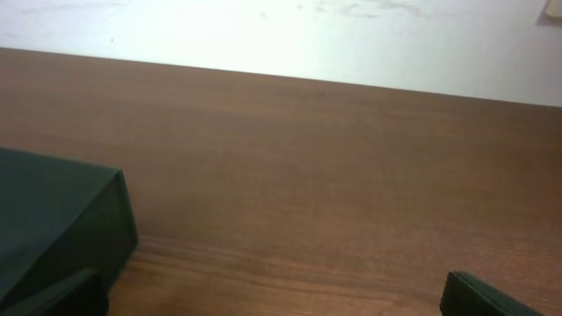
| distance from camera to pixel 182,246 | 30.1 cm |
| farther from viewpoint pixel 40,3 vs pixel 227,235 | pixel 40,3 |
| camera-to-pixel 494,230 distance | 34.7 cm |
